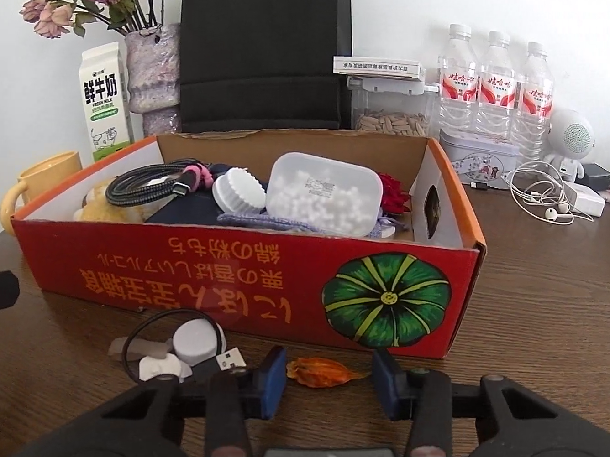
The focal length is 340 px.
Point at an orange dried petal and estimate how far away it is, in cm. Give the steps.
Position in the image: (323, 371)
Edges: (326, 358), (326, 388)
Span in pixels = 388 - 358 = 30 px
Physical span ≈ 1.4 cm
Distance from the camera = focal length · physical span / span in pixels = 340 · 1.4 / 30 = 15.9 cm
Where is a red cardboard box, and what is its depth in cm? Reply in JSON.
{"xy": [247, 275], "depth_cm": 15.8}
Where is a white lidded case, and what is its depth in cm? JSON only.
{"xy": [325, 195], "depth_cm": 18.2}
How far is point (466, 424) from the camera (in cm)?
13.1
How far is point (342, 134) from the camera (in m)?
0.324
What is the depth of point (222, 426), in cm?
6.5
